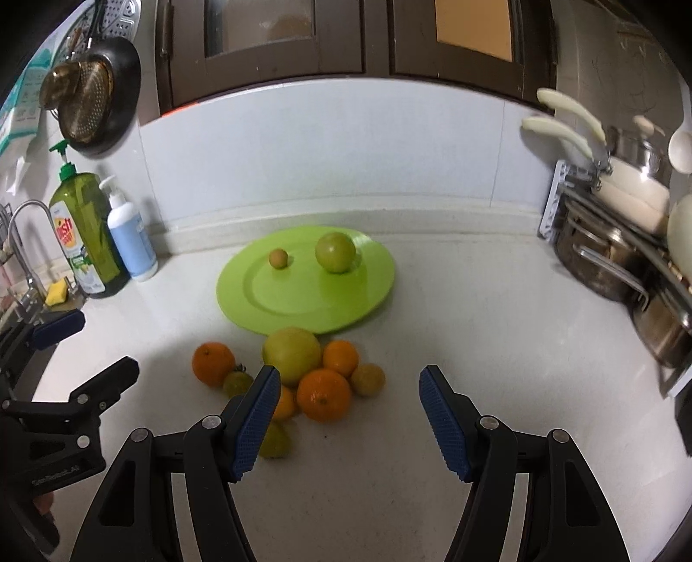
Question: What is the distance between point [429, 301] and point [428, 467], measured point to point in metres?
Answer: 0.184

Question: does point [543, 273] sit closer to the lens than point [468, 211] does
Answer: Yes

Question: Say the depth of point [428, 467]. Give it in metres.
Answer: 0.160

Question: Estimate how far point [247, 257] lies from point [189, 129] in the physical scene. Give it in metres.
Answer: 0.227

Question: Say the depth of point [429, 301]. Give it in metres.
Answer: 0.297

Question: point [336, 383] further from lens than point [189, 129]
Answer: No

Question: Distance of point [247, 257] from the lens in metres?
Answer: 0.348

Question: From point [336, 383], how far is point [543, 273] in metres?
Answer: 0.364

